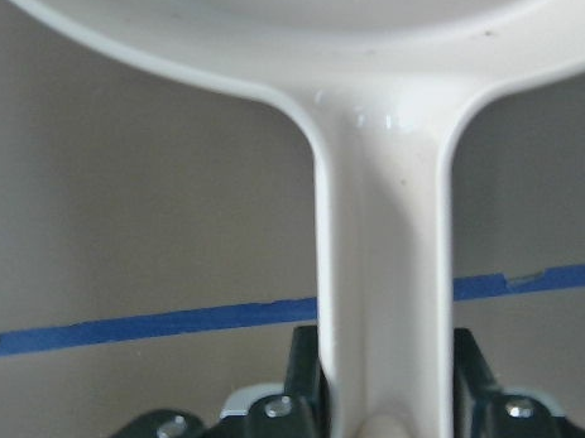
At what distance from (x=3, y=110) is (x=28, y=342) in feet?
0.278

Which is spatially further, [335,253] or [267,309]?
[267,309]

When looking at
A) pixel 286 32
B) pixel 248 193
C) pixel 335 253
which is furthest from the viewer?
pixel 248 193

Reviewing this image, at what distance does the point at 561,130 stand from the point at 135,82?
15.1 cm

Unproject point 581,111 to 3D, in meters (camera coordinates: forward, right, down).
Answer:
(0.204, 0.104, -0.039)

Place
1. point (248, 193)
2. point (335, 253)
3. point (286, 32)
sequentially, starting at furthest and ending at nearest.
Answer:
point (248, 193) > point (286, 32) > point (335, 253)

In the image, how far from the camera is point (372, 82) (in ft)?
0.504

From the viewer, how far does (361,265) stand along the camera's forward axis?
0.474 ft

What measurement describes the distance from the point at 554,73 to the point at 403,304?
0.246 ft

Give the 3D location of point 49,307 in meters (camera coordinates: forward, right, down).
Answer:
(0.220, -0.088, 0.032)

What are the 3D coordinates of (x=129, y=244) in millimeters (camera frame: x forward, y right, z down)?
(216, -58, 9)

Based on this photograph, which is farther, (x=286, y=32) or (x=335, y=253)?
(x=286, y=32)

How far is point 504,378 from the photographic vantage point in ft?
0.753

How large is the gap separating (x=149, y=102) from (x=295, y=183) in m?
0.056

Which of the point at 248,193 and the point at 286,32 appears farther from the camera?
the point at 248,193

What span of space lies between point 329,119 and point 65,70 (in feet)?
0.331

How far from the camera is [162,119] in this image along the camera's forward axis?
0.204m

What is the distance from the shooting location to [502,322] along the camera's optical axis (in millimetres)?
224

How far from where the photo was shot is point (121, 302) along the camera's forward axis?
0.725 feet

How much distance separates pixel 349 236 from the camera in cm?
14.3

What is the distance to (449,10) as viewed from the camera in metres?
0.183

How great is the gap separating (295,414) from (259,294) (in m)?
0.115

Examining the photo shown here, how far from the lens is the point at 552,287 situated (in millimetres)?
222
